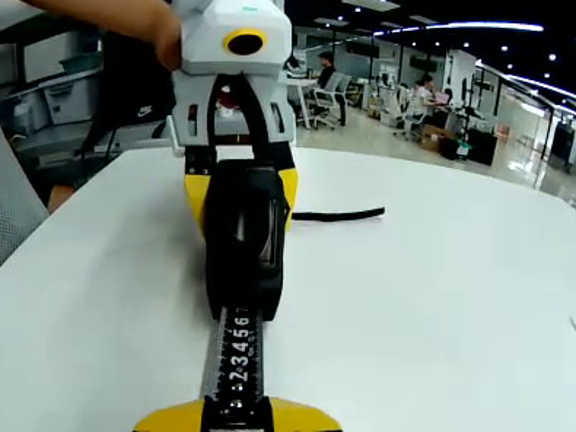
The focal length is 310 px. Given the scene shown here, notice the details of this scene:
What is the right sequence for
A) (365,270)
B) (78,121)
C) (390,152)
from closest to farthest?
(365,270)
(78,121)
(390,152)

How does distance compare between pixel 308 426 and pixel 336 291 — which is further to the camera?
pixel 336 291

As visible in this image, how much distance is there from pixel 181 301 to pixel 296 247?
11.3 cm

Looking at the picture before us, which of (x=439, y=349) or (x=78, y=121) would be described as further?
(x=78, y=121)

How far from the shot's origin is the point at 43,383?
11.5cm

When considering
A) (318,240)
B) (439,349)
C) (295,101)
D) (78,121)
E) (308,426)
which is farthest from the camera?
(295,101)

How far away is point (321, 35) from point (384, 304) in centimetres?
613.6

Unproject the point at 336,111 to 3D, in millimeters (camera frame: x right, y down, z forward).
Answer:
(750, -1566, 4414)

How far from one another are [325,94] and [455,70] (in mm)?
3014

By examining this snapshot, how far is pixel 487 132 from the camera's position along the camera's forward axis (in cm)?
396.5

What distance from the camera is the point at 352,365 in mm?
164

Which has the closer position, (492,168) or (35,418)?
(35,418)

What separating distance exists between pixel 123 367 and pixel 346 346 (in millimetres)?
135

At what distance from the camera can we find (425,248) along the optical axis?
0.964 ft

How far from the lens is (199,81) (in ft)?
0.68

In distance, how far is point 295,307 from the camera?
20.4cm

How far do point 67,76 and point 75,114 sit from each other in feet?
0.62

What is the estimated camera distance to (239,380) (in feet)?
0.38

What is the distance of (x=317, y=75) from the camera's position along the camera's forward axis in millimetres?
4504

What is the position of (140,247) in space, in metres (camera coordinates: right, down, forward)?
(-0.129, 0.026, 0.248)

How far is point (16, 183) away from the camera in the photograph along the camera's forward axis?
0.826ft

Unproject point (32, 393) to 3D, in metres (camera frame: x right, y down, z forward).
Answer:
(-0.141, 0.097, 0.106)

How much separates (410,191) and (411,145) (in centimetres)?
430.3
